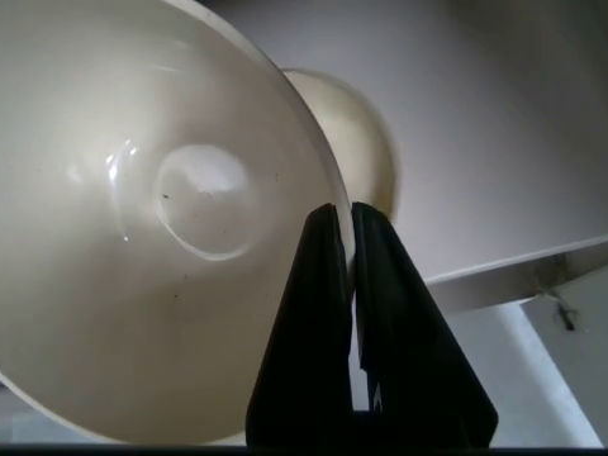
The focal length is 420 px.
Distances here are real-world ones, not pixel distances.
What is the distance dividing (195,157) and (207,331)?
7.9 centimetres

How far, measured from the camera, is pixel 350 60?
0.27 m

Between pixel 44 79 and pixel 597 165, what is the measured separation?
0.25 meters

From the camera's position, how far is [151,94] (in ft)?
0.56

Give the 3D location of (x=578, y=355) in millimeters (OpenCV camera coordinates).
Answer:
(242, 112, 358)

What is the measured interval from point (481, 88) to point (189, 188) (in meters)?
0.17

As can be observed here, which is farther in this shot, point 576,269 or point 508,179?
point 576,269

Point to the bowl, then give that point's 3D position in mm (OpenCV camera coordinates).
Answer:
(128, 217), at (-83, -5, 199)

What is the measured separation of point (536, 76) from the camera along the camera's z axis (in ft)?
0.75

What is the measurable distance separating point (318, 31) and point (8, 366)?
0.26m

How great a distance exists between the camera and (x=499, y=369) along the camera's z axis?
1.782 feet

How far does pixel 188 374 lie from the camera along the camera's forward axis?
7.03 inches

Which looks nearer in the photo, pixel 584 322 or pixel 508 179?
pixel 508 179

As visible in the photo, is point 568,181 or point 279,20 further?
point 279,20

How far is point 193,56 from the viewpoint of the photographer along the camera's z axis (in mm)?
150

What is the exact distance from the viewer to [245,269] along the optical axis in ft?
0.63

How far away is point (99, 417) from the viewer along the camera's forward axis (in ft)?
0.53

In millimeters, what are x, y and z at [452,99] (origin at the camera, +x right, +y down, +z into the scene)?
(87, -75, 240)
